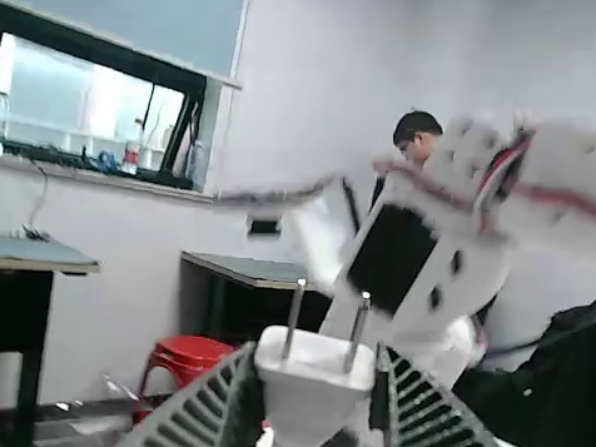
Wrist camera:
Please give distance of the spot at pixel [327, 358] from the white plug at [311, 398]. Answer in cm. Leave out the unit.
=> 0.9
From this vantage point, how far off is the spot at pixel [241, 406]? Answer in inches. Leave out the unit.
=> 4.1
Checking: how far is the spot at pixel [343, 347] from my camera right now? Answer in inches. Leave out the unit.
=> 4.8
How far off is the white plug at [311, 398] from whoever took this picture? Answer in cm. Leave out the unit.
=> 11.5
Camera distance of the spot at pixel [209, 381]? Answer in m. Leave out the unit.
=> 0.110
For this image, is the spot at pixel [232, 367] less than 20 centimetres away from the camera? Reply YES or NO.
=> YES
